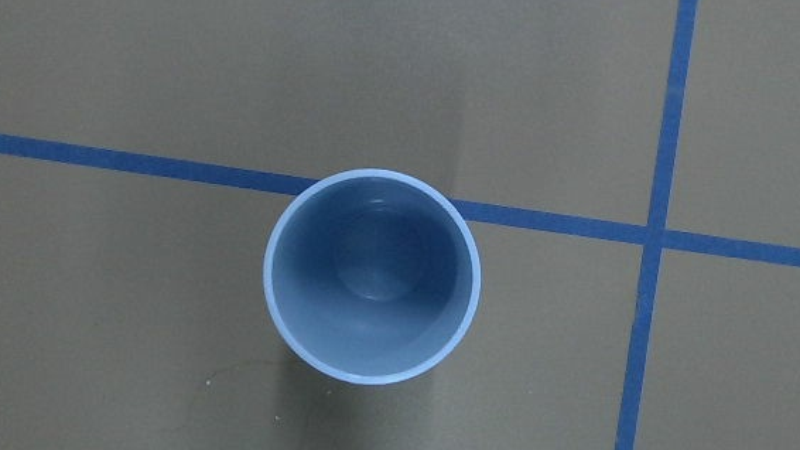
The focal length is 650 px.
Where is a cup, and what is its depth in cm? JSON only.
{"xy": [371, 275], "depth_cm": 34.3}
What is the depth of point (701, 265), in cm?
35.0
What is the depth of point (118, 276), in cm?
33.8
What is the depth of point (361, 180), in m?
0.249
